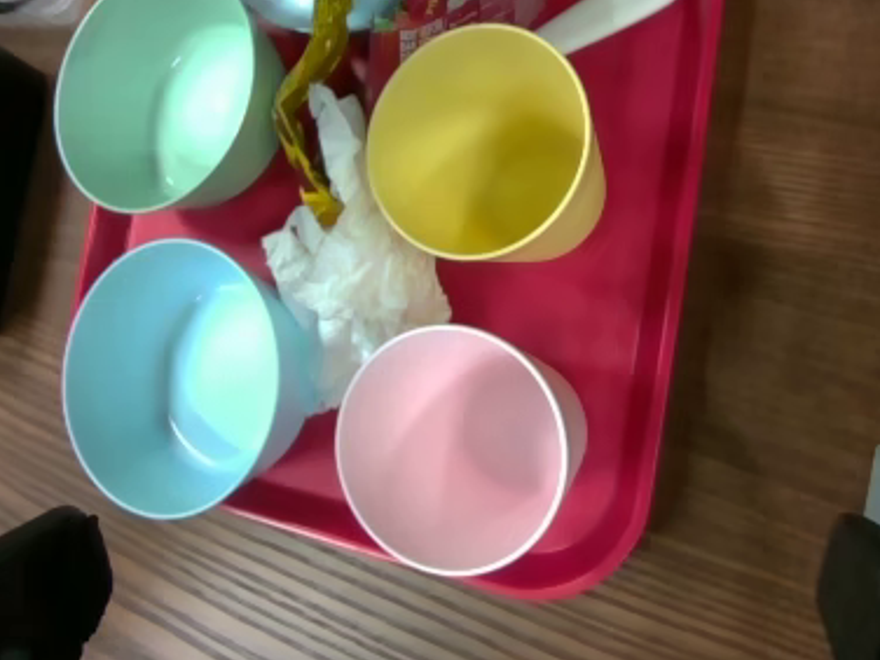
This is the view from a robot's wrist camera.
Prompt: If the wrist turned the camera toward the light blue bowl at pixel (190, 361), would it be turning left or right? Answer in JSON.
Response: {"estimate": "left"}

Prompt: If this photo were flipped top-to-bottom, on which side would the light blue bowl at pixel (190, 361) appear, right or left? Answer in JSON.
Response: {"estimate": "left"}

